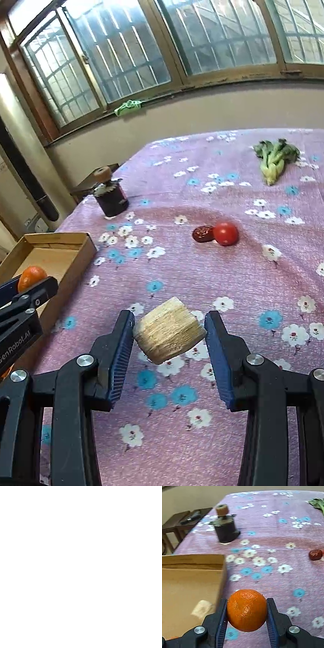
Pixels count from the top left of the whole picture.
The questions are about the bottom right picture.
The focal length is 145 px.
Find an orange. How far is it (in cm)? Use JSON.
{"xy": [247, 610], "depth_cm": 9.8}
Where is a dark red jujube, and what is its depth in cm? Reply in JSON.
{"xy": [315, 554], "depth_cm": 26.6}
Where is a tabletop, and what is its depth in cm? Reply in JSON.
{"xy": [300, 575], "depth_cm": 25.5}
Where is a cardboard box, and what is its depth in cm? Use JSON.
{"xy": [178, 580], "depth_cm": 28.6}
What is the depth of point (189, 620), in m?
0.22
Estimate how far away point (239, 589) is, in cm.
26.0
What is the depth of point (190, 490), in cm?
130.7
